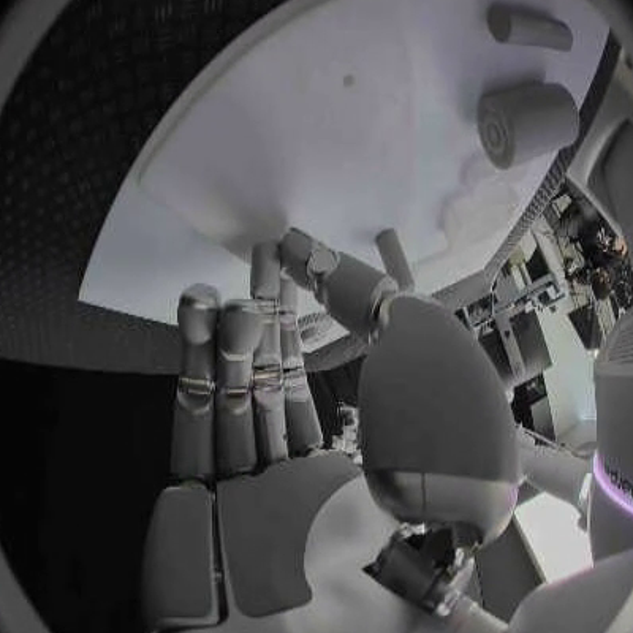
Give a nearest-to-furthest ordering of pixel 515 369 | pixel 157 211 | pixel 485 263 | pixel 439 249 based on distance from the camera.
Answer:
pixel 157 211 < pixel 439 249 < pixel 485 263 < pixel 515 369

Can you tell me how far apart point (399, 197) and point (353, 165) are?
0.156 feet

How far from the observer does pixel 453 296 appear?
0.444 m

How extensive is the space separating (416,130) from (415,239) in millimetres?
105

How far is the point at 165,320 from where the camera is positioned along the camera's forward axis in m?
0.168

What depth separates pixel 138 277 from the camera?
114 millimetres

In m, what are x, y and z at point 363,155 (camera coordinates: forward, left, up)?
(0.095, -0.023, 0.066)

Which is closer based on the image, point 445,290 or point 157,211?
point 157,211

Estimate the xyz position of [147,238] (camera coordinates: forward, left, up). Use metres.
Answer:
(0.095, 0.095, 0.036)

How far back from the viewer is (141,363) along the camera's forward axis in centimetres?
23.4

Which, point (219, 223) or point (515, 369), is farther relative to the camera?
point (515, 369)

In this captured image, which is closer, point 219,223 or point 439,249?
point 219,223

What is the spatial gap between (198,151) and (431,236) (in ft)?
0.645

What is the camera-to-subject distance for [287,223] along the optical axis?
0.388 ft

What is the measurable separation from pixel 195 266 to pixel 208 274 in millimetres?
13

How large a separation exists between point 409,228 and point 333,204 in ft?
0.270

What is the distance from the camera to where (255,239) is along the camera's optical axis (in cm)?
11.9

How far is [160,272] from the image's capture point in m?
0.120

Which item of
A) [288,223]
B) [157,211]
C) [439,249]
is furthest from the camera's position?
[439,249]

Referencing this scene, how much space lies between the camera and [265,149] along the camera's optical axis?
0.077m

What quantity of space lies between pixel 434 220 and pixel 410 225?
26 mm

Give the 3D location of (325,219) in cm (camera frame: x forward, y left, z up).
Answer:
(12.6, -0.5, 4.8)

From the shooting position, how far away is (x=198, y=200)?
0.084 metres
